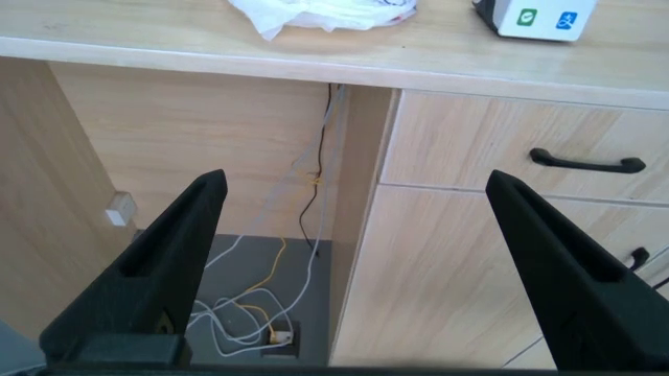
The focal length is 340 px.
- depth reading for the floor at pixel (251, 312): 110.7 cm.
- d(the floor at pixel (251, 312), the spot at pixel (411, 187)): 85.7 cm.
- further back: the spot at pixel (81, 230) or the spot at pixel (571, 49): The spot at pixel (81, 230).
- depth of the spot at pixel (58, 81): 85.7 cm.
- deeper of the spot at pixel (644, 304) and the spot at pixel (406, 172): The spot at pixel (406, 172).
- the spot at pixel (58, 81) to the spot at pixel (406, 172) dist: 93.4 cm.
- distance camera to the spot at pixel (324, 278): 119.8 cm.
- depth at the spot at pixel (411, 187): 42.9 cm.
